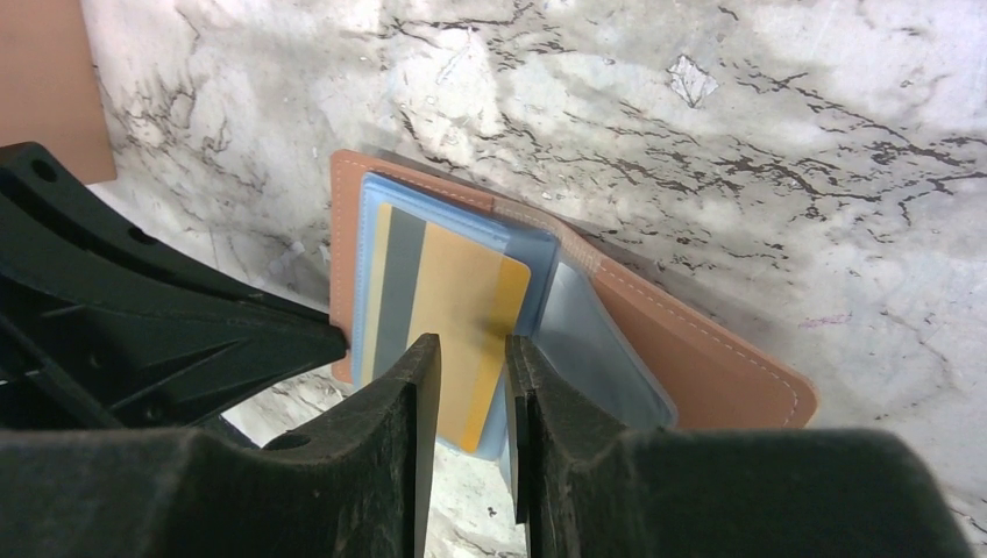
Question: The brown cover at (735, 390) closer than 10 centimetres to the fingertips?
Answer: yep

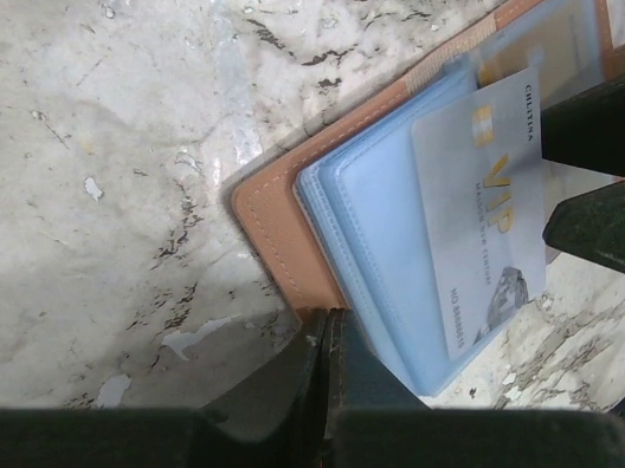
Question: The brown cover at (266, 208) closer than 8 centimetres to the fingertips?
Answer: yep

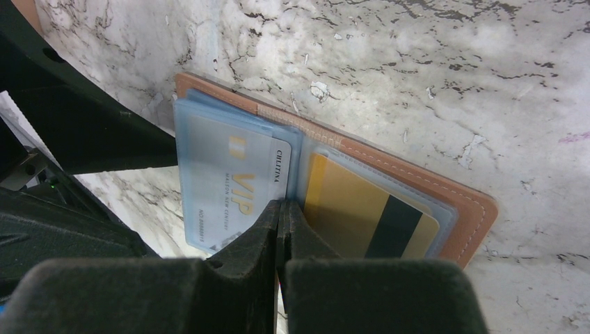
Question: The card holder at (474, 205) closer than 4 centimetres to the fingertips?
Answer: nope

